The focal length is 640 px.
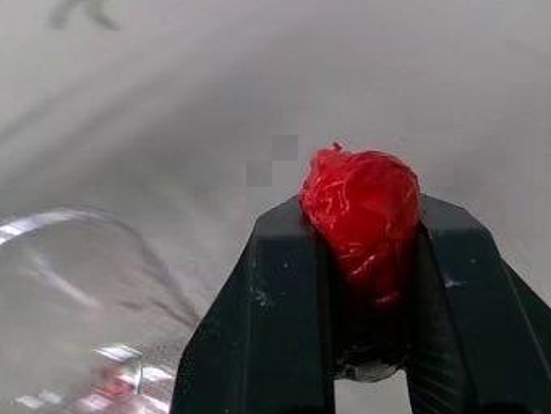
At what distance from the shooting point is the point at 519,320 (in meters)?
0.06

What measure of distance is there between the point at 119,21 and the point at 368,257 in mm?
354

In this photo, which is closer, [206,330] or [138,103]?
[206,330]

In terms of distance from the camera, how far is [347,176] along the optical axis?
3.01 inches

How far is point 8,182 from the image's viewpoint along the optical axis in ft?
1.07

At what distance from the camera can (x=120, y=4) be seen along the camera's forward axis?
0.40 meters

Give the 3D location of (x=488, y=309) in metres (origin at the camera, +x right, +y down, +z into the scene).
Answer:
(0.022, 0.010, 0.065)

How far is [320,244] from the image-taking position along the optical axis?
0.07 metres

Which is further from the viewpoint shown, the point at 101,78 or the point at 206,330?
the point at 101,78

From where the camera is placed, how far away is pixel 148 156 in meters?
0.31

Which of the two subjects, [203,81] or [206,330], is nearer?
[206,330]

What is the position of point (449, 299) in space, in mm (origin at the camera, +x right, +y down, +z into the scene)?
(18, 10, 66)

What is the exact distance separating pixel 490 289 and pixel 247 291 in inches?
1.01

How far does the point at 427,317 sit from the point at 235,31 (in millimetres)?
309

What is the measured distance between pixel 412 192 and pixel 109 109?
0.951 feet

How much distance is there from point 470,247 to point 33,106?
335 mm

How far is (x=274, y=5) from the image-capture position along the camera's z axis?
364 millimetres

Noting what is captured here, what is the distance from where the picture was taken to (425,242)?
2.98 inches

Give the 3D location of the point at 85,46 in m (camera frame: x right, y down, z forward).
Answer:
(-0.116, -0.098, 0.384)

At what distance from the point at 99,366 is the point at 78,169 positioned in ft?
0.36

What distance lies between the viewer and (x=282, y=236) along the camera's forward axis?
0.07 meters
